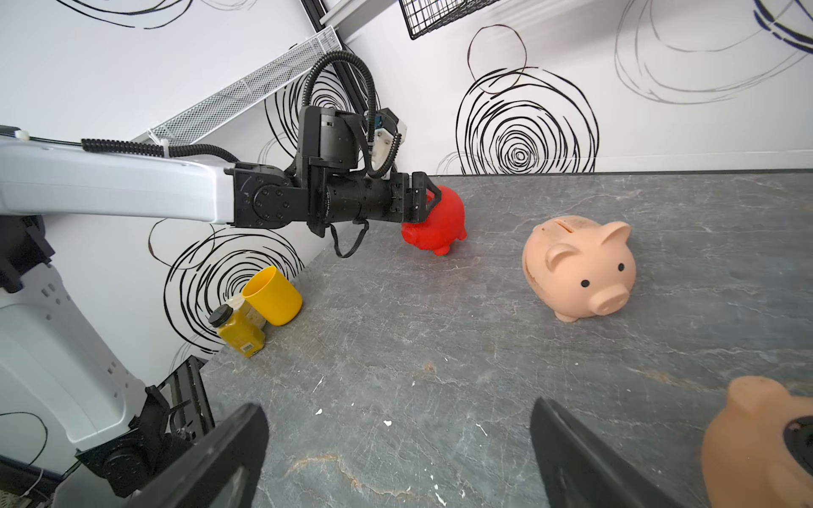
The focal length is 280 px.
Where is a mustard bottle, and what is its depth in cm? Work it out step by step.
Location: (239, 329)
Edge pixels: (215, 309), (258, 350)
Apparent size = √((258 − 215)² + (350 − 309)²) = 59 px
Actual size ≈ 11.0 cm
Distance from the camera = focal length × actual size / apparent size = 280 × 11.0 / 59 = 52.2 cm
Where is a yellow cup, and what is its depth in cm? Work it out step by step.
Location: (273, 297)
Edge pixels: (253, 276), (294, 316)
Apparent size = √((294 − 253)² + (316 − 276)²) = 57 px
Actual size ≈ 11.5 cm
Distance from the camera = focal length × actual size / apparent size = 280 × 11.5 / 57 = 56.5 cm
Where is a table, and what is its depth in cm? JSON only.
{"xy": [424, 339], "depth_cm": 42.1}
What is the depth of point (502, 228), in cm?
52.0
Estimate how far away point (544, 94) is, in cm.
53.3
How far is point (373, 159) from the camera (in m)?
0.400
